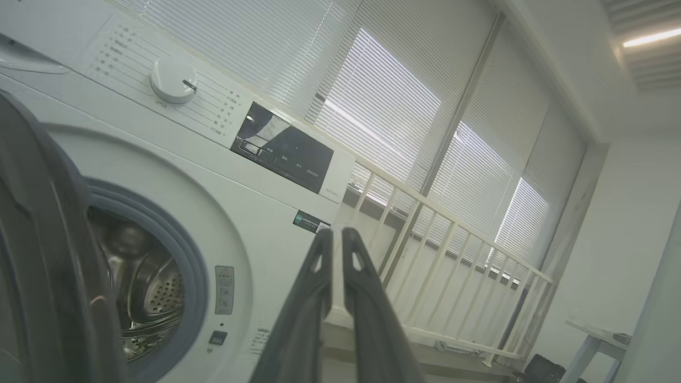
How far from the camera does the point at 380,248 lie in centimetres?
151.5

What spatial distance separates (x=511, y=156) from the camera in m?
1.887

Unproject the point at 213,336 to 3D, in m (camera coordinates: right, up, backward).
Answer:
(-0.194, -0.223, -0.414)

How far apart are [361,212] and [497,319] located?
1.528 metres

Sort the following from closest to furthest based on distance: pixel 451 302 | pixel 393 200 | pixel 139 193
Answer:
pixel 139 193 → pixel 393 200 → pixel 451 302

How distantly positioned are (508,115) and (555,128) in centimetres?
61.9

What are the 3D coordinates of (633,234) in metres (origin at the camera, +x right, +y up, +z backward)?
(2.217, -0.327, -1.918)

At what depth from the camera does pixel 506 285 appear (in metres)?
2.031

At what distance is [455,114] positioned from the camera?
1.617m

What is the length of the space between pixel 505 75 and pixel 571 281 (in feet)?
5.711

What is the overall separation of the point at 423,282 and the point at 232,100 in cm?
158.9

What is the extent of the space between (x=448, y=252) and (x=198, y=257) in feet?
5.282

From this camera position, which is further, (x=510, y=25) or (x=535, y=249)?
(x=535, y=249)

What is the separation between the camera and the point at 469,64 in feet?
5.277

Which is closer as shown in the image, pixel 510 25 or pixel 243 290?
pixel 243 290

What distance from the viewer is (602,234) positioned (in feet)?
6.834

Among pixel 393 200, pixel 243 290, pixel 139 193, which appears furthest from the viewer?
pixel 393 200

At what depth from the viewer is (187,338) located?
398 mm

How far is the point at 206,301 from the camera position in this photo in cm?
40.3

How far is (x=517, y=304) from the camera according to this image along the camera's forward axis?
2.126 meters

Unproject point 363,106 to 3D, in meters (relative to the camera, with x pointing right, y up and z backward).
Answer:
(0.117, 0.430, -1.361)

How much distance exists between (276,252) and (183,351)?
0.199 meters

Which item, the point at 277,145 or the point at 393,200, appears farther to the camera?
the point at 393,200
